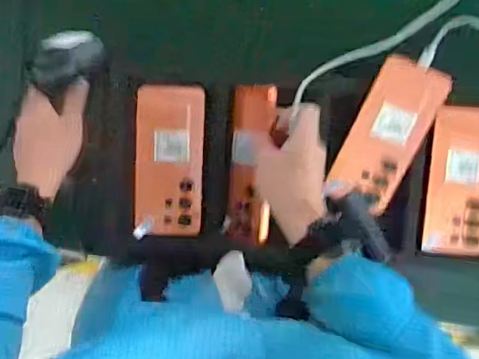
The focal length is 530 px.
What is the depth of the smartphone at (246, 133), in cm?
58.3
